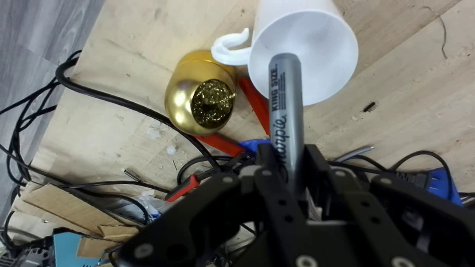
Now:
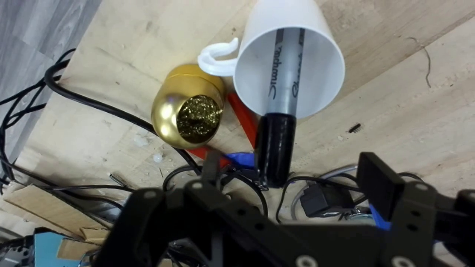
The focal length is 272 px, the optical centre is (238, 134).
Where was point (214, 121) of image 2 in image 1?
[228, 106]
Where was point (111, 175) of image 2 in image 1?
[125, 171]
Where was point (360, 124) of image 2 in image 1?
[374, 103]
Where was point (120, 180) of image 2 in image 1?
[134, 175]
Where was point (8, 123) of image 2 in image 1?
[21, 126]
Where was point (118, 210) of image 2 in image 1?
[134, 206]
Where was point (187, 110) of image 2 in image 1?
[201, 95]
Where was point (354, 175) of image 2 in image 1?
[369, 156]
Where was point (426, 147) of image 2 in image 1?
[443, 123]
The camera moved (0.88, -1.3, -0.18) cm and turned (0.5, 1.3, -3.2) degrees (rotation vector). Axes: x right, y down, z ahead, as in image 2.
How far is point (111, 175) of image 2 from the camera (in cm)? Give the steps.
Same point in image 1: (125, 171)
Lens distortion: small
Corrected for the turn = (125, 171) rotated by (-0.5, -1.3, 3.2) degrees = (116, 167)
Disparity in y = 167 - 175 = -8 px, too small to triangulate
Depth by eye: about 41.9 cm
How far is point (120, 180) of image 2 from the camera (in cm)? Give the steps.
Same point in image 1: (134, 175)
Lens distortion: small
Corrected for the turn = (134, 175) rotated by (-0.5, -1.3, 3.2) degrees = (125, 172)
Disparity in y = 172 - 180 = -8 px, too small to triangulate
Depth by eye: about 43.2 cm
